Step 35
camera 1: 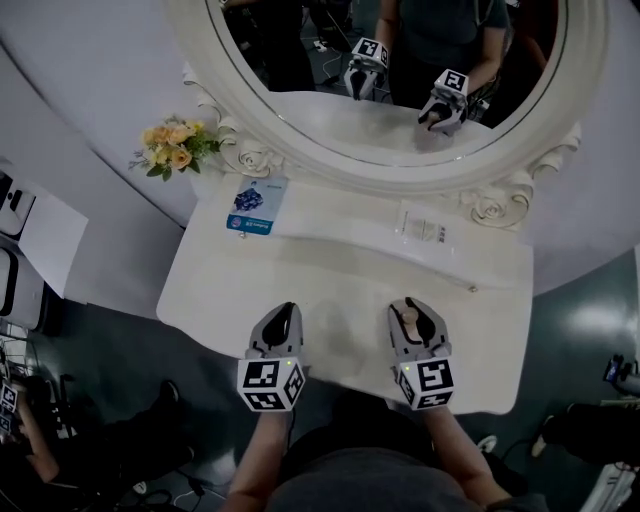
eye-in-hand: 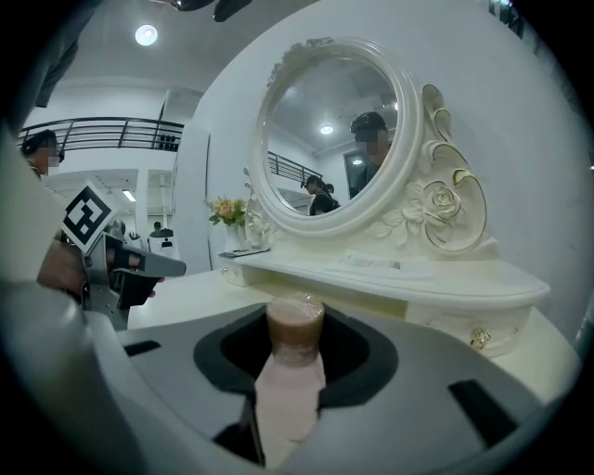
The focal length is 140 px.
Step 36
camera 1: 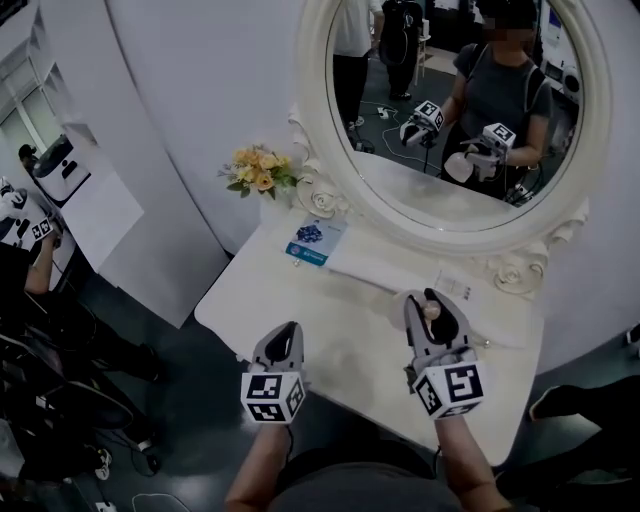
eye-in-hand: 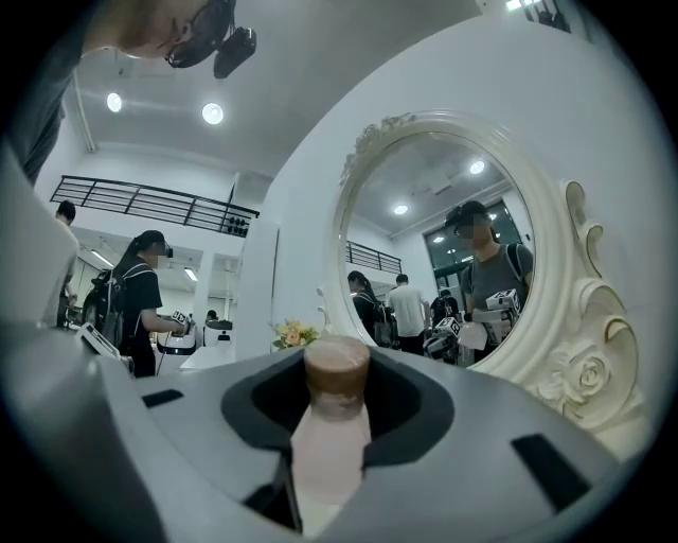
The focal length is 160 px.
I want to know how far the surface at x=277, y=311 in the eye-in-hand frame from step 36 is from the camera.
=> 100 centimetres
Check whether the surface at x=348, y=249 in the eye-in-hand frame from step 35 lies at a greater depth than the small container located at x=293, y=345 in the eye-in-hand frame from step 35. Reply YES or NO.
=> YES
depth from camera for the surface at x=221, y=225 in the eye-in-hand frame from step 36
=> 307 centimetres
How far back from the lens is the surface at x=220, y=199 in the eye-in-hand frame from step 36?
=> 329 centimetres
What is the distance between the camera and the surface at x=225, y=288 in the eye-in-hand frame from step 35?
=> 38 centimetres
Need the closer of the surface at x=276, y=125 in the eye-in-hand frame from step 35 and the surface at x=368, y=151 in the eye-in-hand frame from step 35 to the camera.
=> the surface at x=368, y=151 in the eye-in-hand frame from step 35
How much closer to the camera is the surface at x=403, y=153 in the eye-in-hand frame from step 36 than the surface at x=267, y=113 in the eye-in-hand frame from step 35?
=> 8 centimetres
